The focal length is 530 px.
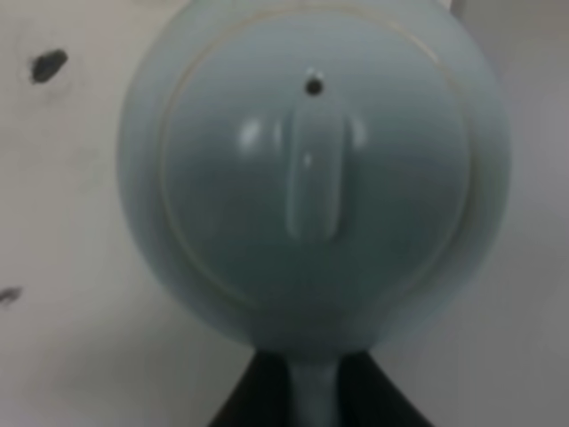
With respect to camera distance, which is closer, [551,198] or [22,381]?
[22,381]

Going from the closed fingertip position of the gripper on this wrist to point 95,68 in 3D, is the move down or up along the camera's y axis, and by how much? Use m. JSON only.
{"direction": "up", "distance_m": 0.084}

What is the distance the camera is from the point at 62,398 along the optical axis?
0.222 m

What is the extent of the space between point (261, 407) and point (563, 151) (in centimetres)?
24.0

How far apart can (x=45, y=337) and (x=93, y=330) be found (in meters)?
0.018

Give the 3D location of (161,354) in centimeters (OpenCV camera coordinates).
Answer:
(-5.5, 6.2, 24.3)

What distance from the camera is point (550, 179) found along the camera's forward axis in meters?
0.270

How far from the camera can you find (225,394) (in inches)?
10.72

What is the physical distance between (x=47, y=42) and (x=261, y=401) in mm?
151

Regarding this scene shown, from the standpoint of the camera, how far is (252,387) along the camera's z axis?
0.096 meters

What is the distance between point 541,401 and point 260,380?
0.255 m

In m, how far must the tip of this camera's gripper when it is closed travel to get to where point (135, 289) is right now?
0.126

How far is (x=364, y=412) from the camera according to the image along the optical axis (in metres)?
0.087

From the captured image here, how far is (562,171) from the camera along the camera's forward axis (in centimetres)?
27.0

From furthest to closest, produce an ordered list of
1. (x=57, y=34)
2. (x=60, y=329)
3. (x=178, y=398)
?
(x=178, y=398) > (x=60, y=329) > (x=57, y=34)

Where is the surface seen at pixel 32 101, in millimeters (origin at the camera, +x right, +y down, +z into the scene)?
(-86, -40, 186)

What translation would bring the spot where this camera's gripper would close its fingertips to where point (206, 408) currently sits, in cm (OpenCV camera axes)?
(-4.2, 6.4, 14.7)

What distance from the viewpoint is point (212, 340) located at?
0.838 feet

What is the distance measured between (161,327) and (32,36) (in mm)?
127

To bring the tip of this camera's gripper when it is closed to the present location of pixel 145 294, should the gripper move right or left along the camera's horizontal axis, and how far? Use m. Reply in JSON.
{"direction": "left", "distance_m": 0.063}

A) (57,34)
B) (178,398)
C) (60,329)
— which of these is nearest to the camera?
(57,34)

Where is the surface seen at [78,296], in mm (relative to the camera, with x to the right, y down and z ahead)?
(-81, 31, 214)

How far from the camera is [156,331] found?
23.8cm

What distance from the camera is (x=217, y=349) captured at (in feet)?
0.846

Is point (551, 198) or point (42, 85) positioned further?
point (551, 198)

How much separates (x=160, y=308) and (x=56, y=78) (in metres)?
0.103

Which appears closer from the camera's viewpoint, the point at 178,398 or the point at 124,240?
the point at 124,240
